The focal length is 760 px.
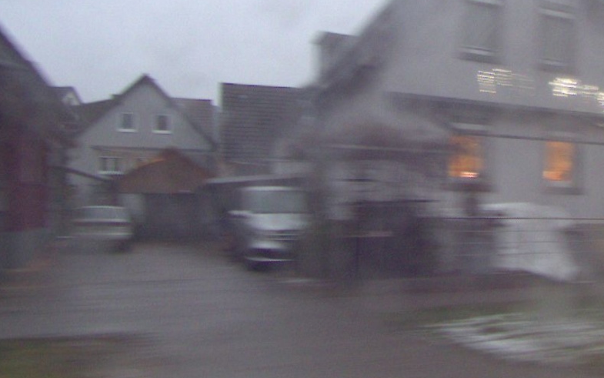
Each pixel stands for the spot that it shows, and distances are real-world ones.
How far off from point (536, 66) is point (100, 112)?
127 ft

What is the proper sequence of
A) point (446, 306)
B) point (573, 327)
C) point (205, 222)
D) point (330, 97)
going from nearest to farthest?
point (573, 327) → point (446, 306) → point (330, 97) → point (205, 222)

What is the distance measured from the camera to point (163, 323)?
361 inches

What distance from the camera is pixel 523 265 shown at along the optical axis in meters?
13.6

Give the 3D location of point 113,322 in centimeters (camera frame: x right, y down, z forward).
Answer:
(-211, 148, 924)

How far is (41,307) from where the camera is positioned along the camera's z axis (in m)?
10.1

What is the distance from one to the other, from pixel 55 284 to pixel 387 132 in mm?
5829

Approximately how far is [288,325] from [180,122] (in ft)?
146

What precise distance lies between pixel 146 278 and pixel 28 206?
6794 millimetres

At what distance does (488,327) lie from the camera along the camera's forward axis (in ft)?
27.0

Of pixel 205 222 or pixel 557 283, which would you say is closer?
pixel 557 283

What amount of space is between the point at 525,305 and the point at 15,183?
11.5 metres

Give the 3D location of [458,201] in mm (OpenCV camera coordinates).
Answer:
(2890, 213, 13652)

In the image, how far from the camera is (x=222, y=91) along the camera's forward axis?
47907mm

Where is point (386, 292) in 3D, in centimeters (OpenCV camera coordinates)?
(134, 154, 1171)

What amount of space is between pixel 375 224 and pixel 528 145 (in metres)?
6.31

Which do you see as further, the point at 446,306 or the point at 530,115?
the point at 530,115

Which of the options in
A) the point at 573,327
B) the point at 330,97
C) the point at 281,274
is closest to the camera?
the point at 573,327

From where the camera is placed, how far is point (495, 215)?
13.9 m

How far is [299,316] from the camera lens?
948cm

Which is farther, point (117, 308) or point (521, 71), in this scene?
point (521, 71)

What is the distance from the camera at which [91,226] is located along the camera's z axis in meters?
24.7

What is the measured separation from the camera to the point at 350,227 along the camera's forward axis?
41.9ft
